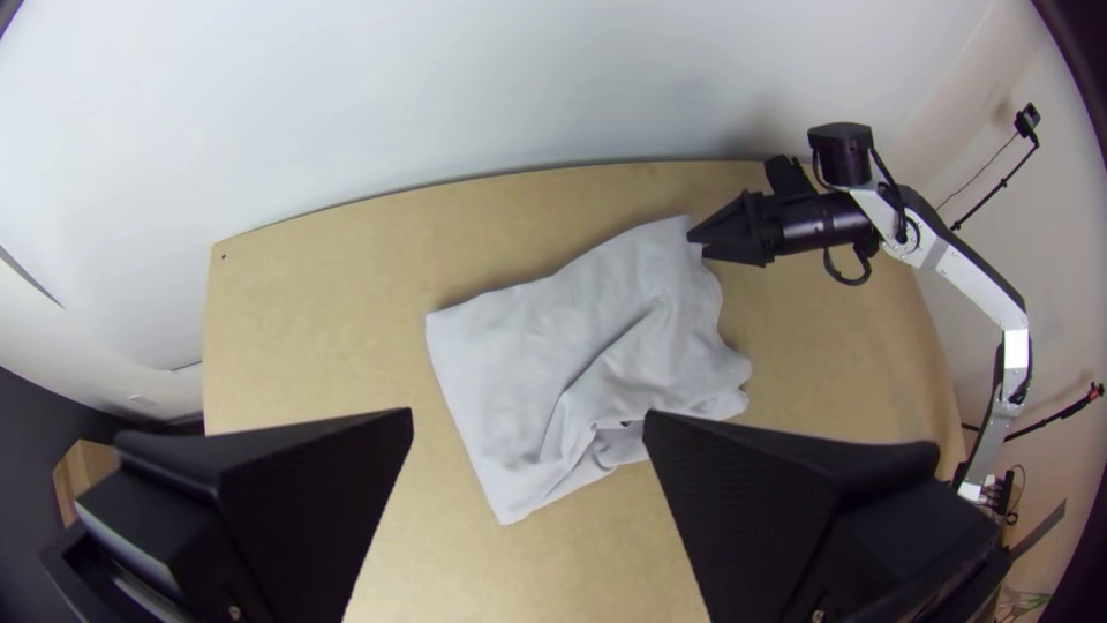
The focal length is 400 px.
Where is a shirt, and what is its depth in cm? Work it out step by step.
Position in the image: (577, 345)
Opposite edges: (553, 273), (633, 463)
Size in pixels = √((633 - 553)² + (463 - 273)²) = 206 px
True size ≈ 19.7 cm
Distance from the camera = focal length · true size / size in pixels = 400 · 19.7 / 206 = 38.3 cm
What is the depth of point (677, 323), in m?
0.384
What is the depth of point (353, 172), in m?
0.417
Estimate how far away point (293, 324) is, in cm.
37.6
